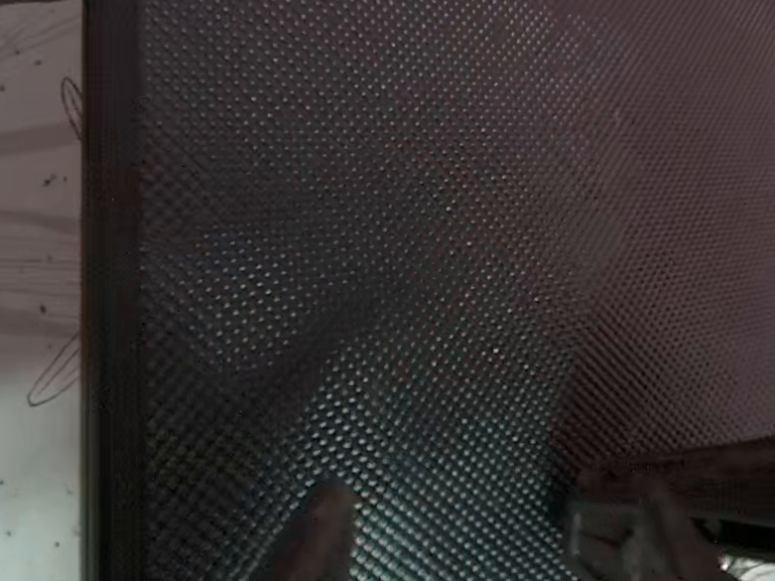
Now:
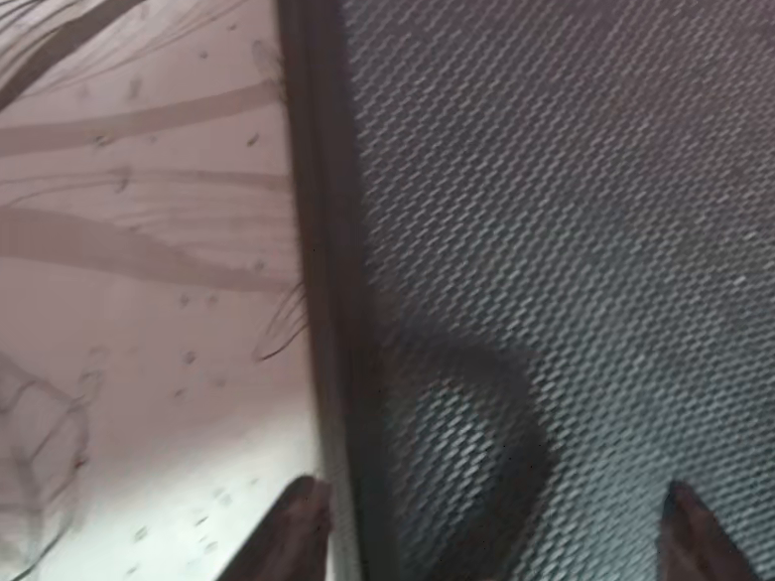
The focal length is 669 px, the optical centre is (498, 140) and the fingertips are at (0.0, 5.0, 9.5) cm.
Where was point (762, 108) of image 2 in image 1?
[532, 199]
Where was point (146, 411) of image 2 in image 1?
out of view
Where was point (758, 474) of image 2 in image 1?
[491, 524]
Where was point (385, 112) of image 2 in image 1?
[173, 178]
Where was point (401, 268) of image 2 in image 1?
[179, 321]
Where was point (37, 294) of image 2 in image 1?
out of view
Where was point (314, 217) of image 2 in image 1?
[97, 254]
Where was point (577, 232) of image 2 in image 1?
[350, 303]
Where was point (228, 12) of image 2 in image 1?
[35, 47]
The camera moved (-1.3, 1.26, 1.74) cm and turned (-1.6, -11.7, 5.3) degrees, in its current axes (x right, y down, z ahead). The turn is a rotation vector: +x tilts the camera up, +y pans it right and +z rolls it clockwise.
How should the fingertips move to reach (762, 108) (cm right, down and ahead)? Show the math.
Same point in image 1: (532, 199)
Lens distortion: small
With the camera's turn undone = (532, 199) rotated by (1.6, 11.7, -5.3) degrees = (677, 172)
Shift in x = 677 − 762 = -85 px
Pixels from centre = 677 − 498 = 179 px
Depth = (focal length × move right − pixels from centre × move ahead) / shift = (669 × (-1.3) − 179 × 1.74) / (-85) = (-869.7 − 311.46) / (-85) = -1181.16 / (-85) = 13.9 cm
Right of the camera = (x − centre x) × depth / focal length = (762 − 498) × 13.9 / 669 = 5.5 cm
Down from the camera = (y − centre y) × depth / focal length = (108 − 140) × 13.9 / 669 = -0.7 cm
Offset = (right, down, depth) − fingertips = (5.5, -0.7, 13.9) − (0.0, 5.0, 9.5) = (5.5, -5.7, 4.4) cm
Is that point where the fingertips would close? no
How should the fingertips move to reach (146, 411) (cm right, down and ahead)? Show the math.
Same point in image 1: out of view, so can't triangulate
Depth ≈ 14.6 cm
Right of the camera ≈ -7.7 cm
Down from the camera ≈ 5.6 cm
Offset = (right, down, depth) − fingertips = (-7.7, 5.6, 14.6) − (0.0, 5.0, 9.5) = (-7.7, 0.6, 5.1) cm
Is that point where the fingertips would close? no
